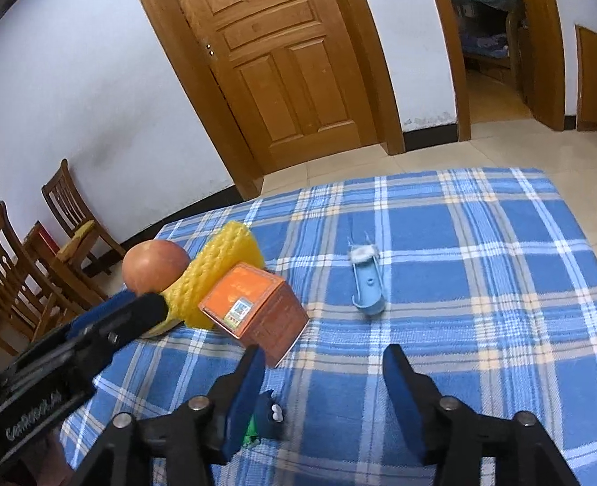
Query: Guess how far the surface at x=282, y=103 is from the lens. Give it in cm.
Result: It's about 149.4 cm away.
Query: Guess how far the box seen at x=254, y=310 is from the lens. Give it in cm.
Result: It's about 14.6 cm away.
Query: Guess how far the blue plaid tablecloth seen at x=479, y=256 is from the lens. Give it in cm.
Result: It's about 16.9 cm away.
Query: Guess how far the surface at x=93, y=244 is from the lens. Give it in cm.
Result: It's about 142.2 cm away.
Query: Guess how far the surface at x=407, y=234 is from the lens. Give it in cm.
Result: It's about 21.2 cm away.
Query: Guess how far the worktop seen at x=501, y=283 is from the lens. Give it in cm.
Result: It's about 14.7 cm away.
